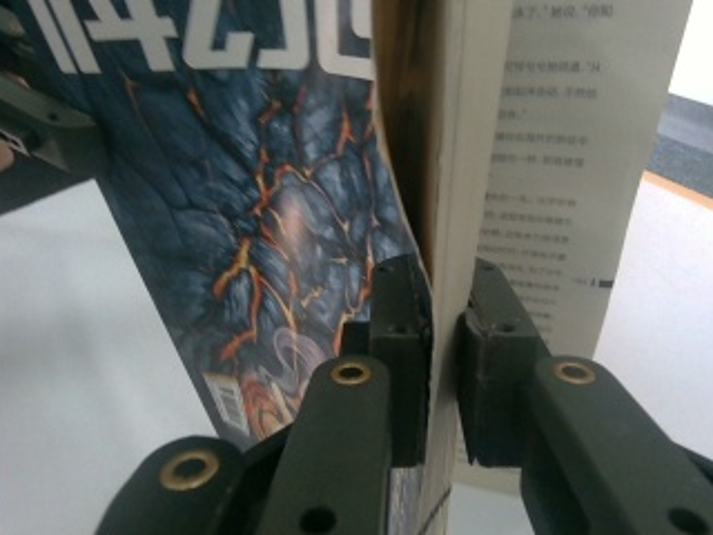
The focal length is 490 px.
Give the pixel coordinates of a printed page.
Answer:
(575, 157)

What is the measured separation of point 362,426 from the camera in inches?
2.27

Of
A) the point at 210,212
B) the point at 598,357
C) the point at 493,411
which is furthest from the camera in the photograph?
the point at 598,357

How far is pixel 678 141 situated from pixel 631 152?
178.6cm

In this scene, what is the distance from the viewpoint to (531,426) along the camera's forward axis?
0.068 metres

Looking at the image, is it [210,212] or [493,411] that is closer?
[493,411]

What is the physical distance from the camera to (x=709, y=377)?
0.267 metres

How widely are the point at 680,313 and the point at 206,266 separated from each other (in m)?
0.296

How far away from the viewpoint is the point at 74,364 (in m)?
0.349

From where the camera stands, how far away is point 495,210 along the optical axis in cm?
14.3

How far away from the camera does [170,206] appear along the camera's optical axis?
162 millimetres

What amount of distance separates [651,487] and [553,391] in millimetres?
17

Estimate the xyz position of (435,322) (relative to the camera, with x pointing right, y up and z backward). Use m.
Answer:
(0.012, -0.009, -0.075)

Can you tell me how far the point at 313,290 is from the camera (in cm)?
13.6

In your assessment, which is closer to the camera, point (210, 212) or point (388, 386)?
point (388, 386)

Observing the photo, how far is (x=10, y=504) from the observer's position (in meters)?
0.280

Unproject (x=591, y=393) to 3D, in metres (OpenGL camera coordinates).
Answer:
(0.031, -0.017, -0.063)

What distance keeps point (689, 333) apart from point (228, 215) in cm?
29.1
